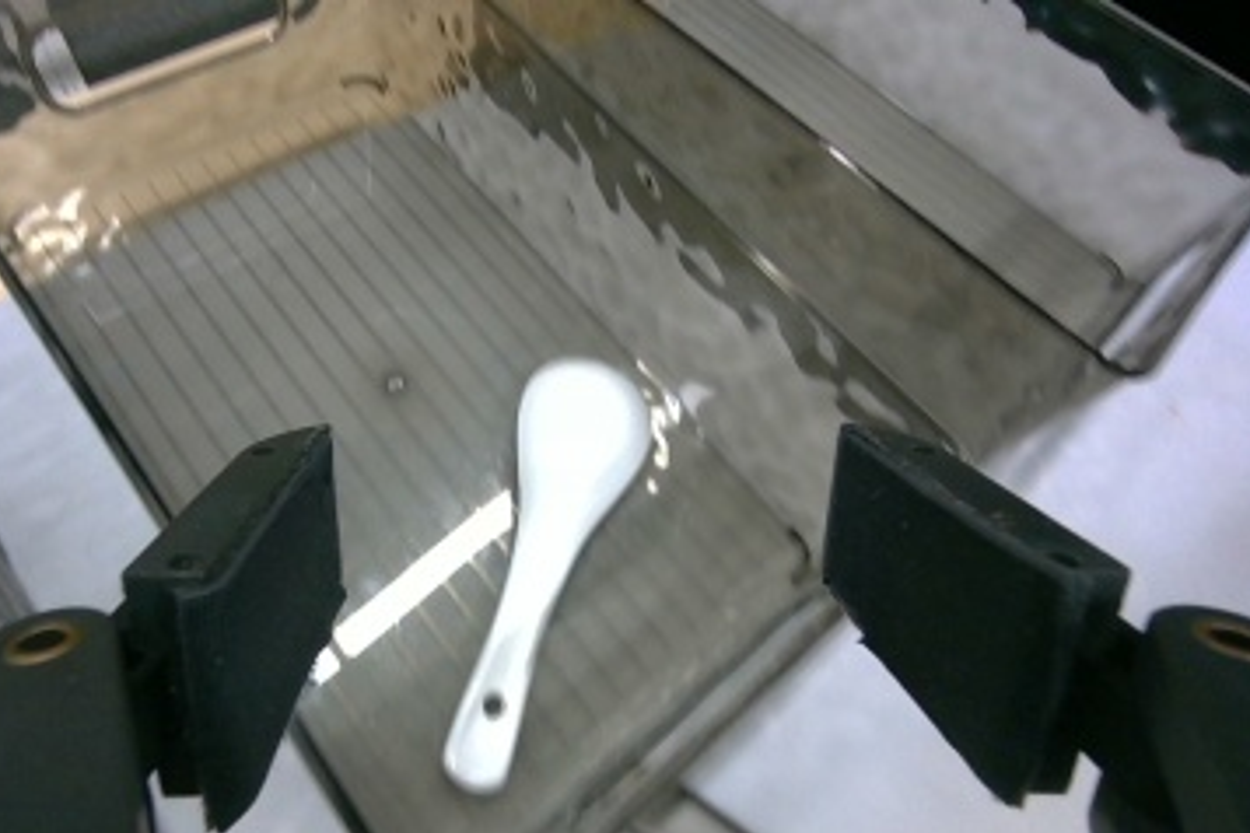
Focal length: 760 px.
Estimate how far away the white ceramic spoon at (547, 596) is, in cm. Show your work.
Real size ≈ 12.5 cm
Endpoints: (506, 782), (599, 362)
Size in the image = √((599 − 506)² + (782 − 362)²) = 430 px
Distance from the camera = focal length × real size ÷ size in the image = 760 × 12.5 ÷ 430 = 22.1 cm
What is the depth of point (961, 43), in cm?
31.5
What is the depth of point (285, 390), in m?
0.24
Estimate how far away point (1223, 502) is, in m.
0.28
